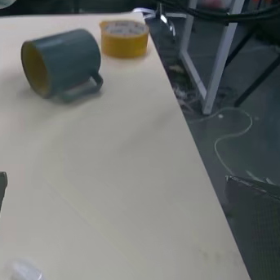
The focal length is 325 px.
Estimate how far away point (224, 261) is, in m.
0.29
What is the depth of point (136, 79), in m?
0.54
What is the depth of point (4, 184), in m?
0.10
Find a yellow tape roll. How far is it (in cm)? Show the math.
Location: (125, 37)
Endpoints: (101, 39), (148, 39)
Apparent span = 148 - 101 = 47 px
Actual span ≈ 8.5 cm
Depth = focal length × actual span / apparent span = 325 × 8.5 / 47 = 58.8 cm
